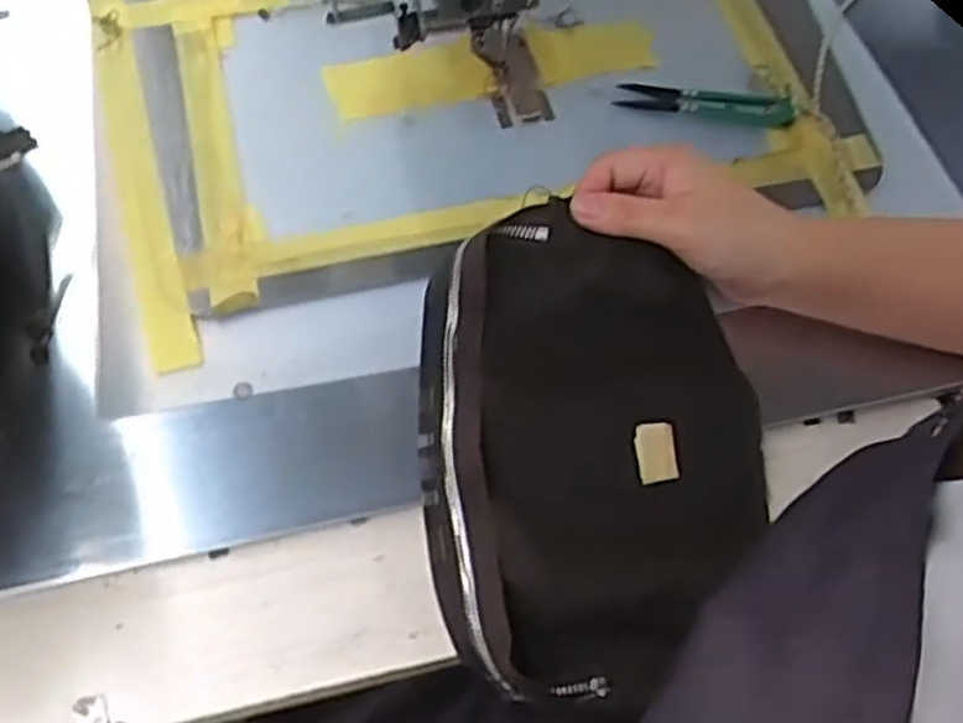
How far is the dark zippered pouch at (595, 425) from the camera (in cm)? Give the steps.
Opposite edges: (560, 199), (560, 702)
Actual size ≈ 23.3 cm
Size in the image = 702 - 199 = 503 px
Focal length ≈ 920 px
Depth = focal length · actual size / size in the image = 920 · 23.3 / 503 = 42.6 cm
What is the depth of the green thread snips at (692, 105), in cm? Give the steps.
Opposite edges: (615, 100), (794, 115)
Actual size ≈ 10.9 cm
Size in the image = √((794 - 615)² + (115 - 100)²) = 180 px
Depth = focal length · actual size / size in the image = 920 · 10.9 / 180 = 55.7 cm
